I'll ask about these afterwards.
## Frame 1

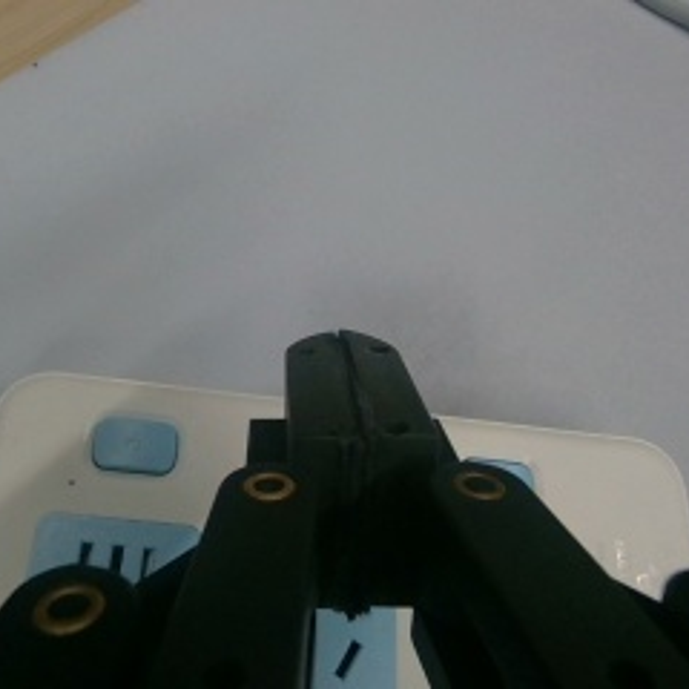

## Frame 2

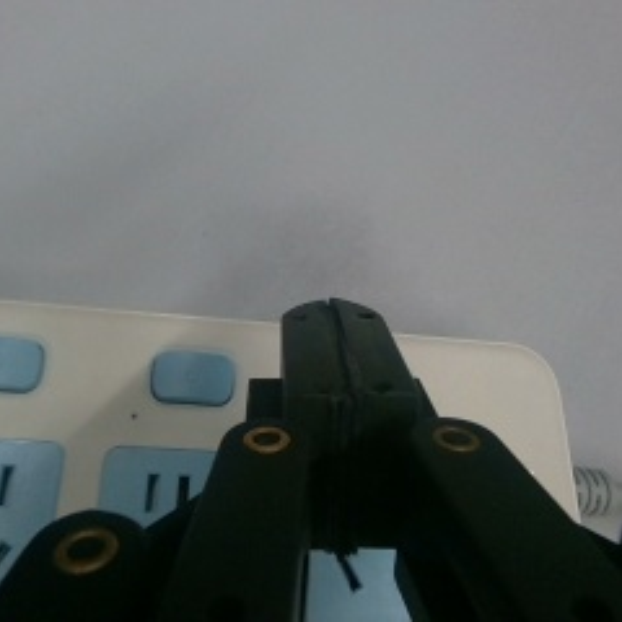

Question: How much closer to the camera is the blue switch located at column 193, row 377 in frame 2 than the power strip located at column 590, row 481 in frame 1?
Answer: 2.5 cm.

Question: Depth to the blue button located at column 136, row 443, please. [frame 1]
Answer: 13.6 cm.

